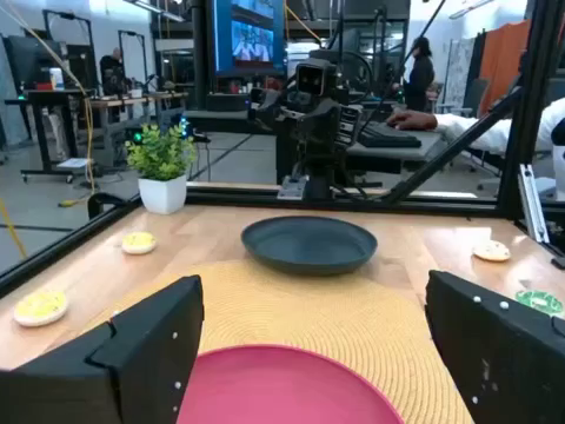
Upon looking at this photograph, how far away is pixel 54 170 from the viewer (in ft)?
11.162

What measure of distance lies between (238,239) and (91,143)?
10.745 ft

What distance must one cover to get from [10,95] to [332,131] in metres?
4.489

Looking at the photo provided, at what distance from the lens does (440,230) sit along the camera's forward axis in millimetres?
662

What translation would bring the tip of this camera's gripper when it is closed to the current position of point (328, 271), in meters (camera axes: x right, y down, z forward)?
(0.051, 0.056, 0.377)

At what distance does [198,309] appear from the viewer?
0.098 meters

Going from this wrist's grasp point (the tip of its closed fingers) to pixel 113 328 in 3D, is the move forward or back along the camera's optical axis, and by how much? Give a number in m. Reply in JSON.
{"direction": "back", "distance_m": 0.038}

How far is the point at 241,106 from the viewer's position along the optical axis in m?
1.248

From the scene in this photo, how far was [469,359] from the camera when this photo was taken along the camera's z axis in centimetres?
8.4

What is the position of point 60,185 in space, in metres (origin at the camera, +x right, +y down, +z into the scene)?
(-2.008, -0.240, 3.395)

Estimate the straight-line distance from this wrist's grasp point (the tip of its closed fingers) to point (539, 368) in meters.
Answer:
0.057

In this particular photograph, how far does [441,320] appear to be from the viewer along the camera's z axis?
9.5cm

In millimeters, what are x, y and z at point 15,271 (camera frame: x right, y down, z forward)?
(-341, 76, 477)

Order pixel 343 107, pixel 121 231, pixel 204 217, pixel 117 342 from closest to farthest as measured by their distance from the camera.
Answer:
pixel 117 342, pixel 343 107, pixel 121 231, pixel 204 217

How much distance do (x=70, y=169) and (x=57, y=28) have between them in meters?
1.459

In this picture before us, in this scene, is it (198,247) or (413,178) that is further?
(413,178)

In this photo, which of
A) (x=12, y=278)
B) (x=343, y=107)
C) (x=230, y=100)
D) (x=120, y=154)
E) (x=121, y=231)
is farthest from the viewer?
(x=120, y=154)

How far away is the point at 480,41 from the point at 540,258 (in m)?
3.658

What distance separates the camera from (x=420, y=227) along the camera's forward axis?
674 mm

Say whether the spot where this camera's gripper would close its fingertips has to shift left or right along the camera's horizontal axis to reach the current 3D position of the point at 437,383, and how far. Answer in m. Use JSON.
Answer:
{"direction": "right", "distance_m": 0.124}

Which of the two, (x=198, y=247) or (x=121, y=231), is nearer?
(x=198, y=247)

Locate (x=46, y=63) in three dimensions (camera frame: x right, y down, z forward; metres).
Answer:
(-2.213, -1.396, 3.515)

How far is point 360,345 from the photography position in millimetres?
371

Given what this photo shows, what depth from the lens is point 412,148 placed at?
3.411 feet

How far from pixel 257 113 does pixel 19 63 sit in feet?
13.243

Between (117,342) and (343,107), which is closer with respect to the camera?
(117,342)

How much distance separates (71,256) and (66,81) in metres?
3.555
